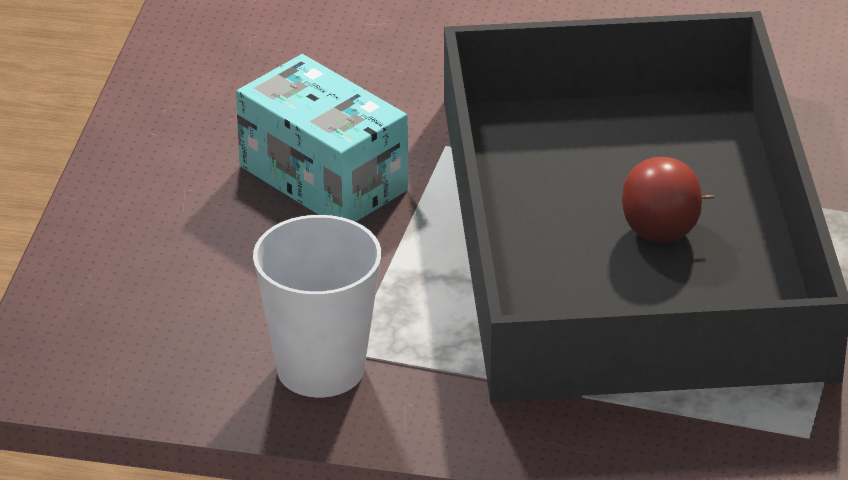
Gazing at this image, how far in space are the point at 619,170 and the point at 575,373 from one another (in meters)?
0.28

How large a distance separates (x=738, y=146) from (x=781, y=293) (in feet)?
0.62

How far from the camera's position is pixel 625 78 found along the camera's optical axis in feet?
8.14

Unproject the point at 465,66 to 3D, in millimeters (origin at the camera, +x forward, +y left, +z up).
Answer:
(2461, -34, 142)

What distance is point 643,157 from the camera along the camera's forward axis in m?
2.42

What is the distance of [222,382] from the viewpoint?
221.1 cm

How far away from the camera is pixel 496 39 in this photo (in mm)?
2447

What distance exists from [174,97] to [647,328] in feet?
1.74

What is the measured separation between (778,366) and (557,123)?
35.9 cm

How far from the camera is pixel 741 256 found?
7.620 ft

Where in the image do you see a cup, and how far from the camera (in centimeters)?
(318, 300), 212.2 centimeters

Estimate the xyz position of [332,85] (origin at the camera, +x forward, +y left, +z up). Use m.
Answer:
(2.379, 0.072, 0.122)

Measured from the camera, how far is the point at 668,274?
2.31m

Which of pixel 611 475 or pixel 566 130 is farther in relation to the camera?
pixel 566 130

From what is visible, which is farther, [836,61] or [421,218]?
[836,61]

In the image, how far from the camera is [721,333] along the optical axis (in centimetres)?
217.0

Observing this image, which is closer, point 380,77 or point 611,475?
point 611,475

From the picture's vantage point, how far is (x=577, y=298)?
7.488 feet
